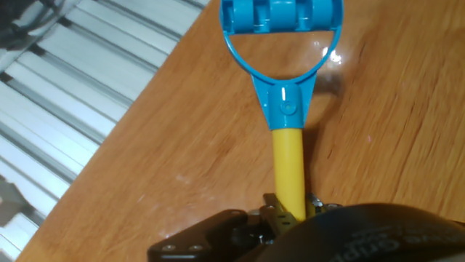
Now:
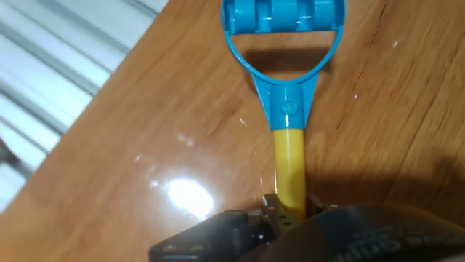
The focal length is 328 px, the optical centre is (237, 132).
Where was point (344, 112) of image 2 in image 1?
[333, 144]
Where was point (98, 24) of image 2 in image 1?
[105, 82]
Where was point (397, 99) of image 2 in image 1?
[384, 128]
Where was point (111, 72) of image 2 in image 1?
[117, 122]
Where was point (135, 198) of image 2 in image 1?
[137, 238]
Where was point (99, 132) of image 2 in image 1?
[104, 178]
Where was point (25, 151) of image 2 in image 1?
[38, 199]
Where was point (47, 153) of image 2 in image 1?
[58, 200]
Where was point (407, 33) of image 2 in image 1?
[386, 67]
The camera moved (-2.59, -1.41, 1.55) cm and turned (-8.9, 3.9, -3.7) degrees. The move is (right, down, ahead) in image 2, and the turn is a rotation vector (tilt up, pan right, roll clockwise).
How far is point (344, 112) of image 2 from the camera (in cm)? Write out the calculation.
In image 1: (333, 144)
Lens distortion: small
With the camera's turn undone = (333, 144) rotated by (8.9, -3.9, 3.7) degrees = (310, 99)
Disparity in x = 310 − 344 = -34 px
Pixels from centre = 310 − 237 = 73 px
Depth = (focal length × move right − pixels from centre × move ahead) / disparity = (328 × (-2.59) − 73 × 1.55) / (-34) = (-849.52 − 113.15) / (-34) = -962.67 / (-34) = 28.3 cm
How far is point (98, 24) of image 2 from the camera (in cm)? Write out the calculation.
In image 1: (105, 82)
Lens distortion: small
With the camera's turn undone = (105, 82) rotated by (8.9, -3.9, 3.7) degrees = (78, 16)
Disparity in x = 78 − 98 = -20 px
Pixels from centre = 78 − 237 = -159 px
Depth = (focal length × move right − pixels from centre × move ahead) / disparity = (328 × (-2.59) − (-159) × 1.55) / (-20) = (-849.52 − (-246.45)) / (-20) = -603.07 / (-20) = 30.2 cm
